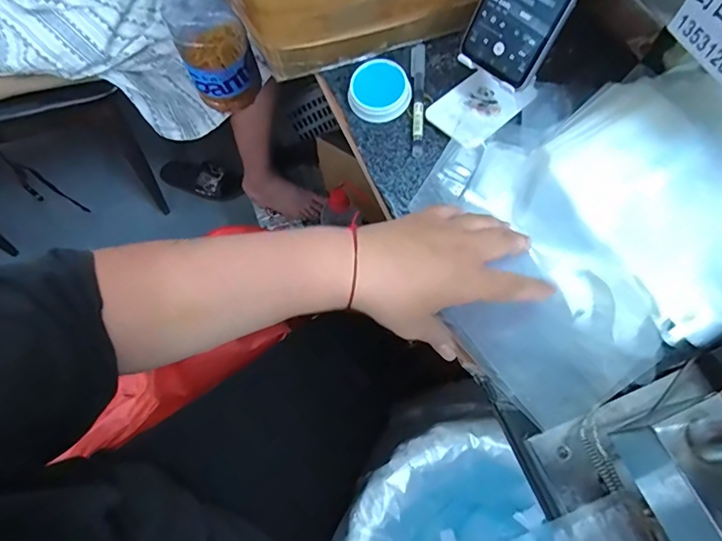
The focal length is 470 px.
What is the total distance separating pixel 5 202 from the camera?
110.5 centimetres

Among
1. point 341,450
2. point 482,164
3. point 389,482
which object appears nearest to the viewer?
point 482,164

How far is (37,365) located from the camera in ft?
0.875

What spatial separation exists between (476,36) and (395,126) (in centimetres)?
10.9

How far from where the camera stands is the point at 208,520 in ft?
1.250

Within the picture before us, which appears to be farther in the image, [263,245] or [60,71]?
[60,71]

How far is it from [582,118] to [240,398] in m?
0.482

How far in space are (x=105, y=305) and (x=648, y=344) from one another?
400mm

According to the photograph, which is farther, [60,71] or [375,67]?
[60,71]

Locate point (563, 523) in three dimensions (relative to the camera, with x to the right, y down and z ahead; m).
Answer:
(0.126, 0.158, 0.293)

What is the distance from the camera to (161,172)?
1.255m

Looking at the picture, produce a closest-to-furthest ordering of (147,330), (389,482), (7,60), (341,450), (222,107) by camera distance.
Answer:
(147,330) < (389,482) < (341,450) < (222,107) < (7,60)

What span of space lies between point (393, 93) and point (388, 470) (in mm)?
387

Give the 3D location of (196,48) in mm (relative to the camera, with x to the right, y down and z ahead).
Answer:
(-220, -297, 629)

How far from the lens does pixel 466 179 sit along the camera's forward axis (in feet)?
1.465

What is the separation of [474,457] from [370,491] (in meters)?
0.119

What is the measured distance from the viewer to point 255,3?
0.430 metres

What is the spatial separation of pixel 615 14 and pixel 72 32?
2.655 ft

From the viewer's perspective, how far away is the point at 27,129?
0.871m

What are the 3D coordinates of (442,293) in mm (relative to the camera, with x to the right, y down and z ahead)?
(58, 16, 334)

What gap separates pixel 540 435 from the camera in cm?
36.0

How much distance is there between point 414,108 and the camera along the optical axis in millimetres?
470

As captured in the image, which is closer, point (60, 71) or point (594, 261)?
point (594, 261)
